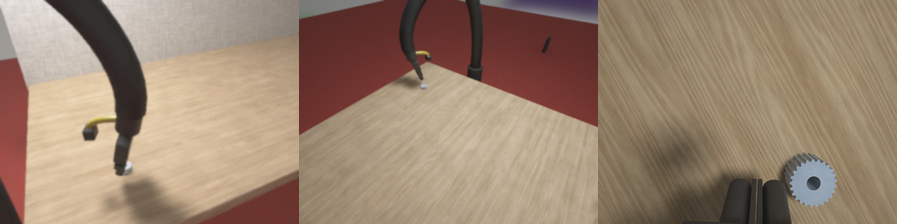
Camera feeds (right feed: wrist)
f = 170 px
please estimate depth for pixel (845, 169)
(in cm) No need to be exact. Roughly 13 cm
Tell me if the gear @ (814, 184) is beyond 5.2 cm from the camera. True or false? True
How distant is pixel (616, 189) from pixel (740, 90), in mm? Roughly 115 mm
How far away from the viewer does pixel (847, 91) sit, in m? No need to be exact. Roughly 0.13 m
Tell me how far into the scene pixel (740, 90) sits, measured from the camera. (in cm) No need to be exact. Roughly 13 cm
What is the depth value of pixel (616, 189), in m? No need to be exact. Roughly 0.13 m
